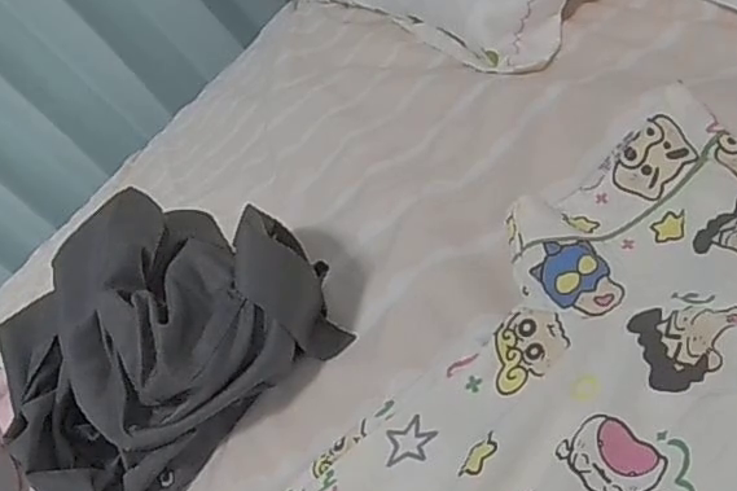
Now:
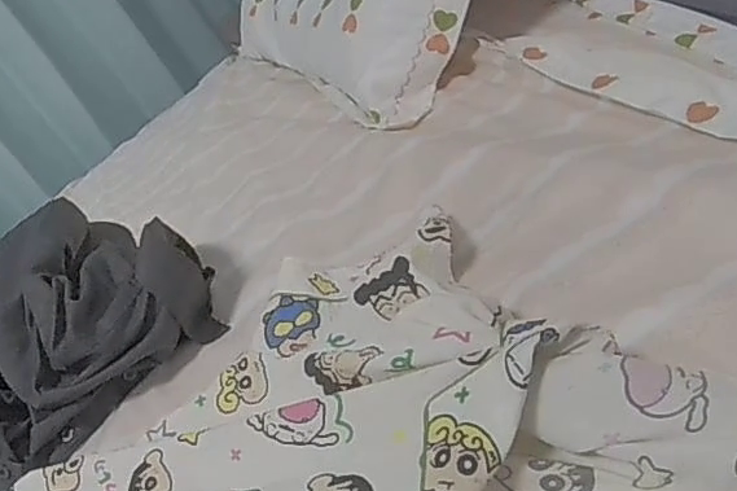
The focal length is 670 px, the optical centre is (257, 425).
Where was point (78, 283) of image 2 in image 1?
[164, 299]
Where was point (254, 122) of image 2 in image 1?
[337, 73]
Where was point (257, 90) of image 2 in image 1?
[331, 36]
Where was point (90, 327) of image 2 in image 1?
[185, 354]
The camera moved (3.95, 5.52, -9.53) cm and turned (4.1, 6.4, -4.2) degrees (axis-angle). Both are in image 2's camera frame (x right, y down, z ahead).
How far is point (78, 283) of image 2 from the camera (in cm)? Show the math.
Match in image 1: (164, 299)
Lens distortion: small
Without the rotation = (164, 299) rotated by (-4.1, -6.4, 4.2) degrees = (96, 337)
Shift in y = 337 - 283 = 54 px
Pixels from centre = 337 - 425 = -88 px
Depth = (focal length * move down - pixels from centre * move ahead) / shift = (670 * 5.52 - (-88) * (-9.53)) / 54 = (3698.4 - 838.64) / 54 = 2859.76 / 54 = 53.0 cm
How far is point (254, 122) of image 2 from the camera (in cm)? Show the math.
Match in image 1: (337, 73)
Lens distortion: too large to triangulate
Depth by eye ~ 81.8 cm
